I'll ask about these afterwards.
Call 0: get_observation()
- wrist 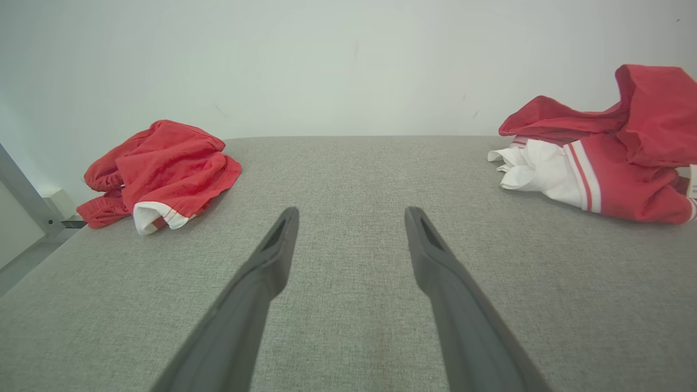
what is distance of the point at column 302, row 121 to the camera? 0.635 metres.
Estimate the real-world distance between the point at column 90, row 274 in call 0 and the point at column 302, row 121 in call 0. 0.498 metres.
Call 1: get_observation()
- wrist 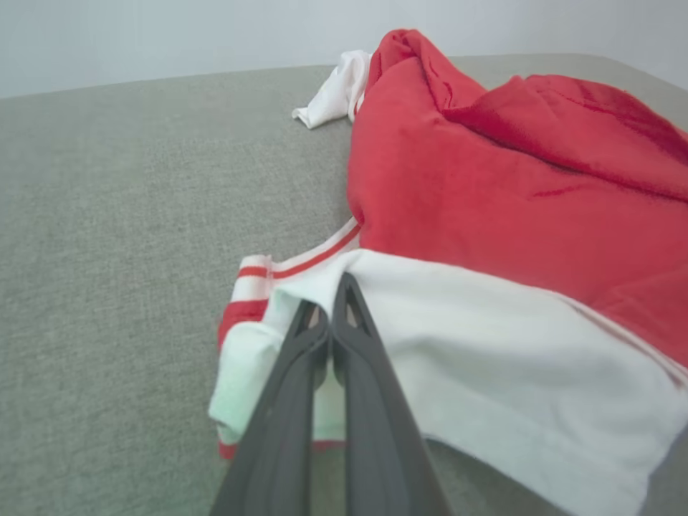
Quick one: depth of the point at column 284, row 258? 0.166 metres.
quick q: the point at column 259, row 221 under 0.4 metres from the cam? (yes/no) Yes.
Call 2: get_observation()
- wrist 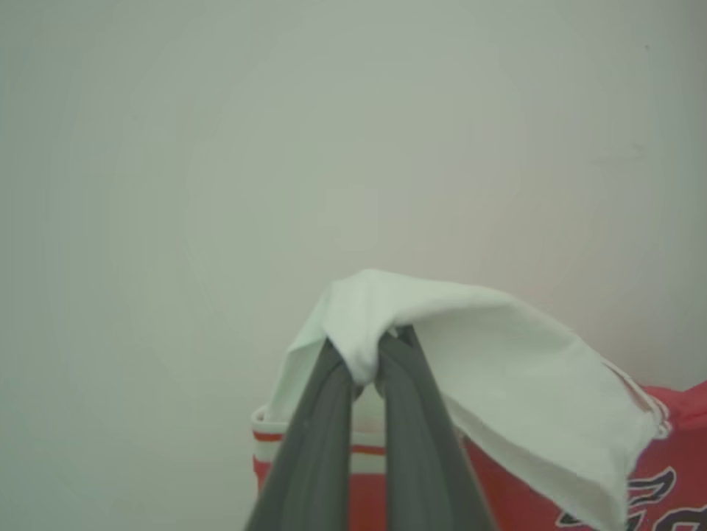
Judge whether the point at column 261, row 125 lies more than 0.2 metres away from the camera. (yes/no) Yes.
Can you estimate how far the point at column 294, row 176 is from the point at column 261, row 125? 0.050 metres.
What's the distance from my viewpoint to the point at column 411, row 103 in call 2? 0.328 metres.
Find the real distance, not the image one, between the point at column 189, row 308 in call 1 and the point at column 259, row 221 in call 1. 0.059 metres.
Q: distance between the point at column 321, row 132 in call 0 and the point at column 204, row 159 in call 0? 0.334 metres.
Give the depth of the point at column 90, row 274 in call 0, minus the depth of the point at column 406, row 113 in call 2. -0.088 metres.
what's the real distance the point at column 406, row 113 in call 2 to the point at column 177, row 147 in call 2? 0.197 metres.
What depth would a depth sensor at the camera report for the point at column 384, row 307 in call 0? 0.200 metres.
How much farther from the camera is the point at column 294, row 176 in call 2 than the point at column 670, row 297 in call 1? 0.140 metres.
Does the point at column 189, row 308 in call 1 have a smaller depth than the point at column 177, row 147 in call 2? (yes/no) Yes.
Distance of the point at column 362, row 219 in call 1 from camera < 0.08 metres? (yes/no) No.
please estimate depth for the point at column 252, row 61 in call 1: 0.504 metres.
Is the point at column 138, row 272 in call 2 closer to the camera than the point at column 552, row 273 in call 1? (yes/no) No.
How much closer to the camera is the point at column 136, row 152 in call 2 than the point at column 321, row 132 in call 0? 0.357 metres.
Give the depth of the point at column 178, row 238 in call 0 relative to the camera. 0.268 metres.
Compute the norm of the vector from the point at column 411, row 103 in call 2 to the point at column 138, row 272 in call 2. 0.274 metres.
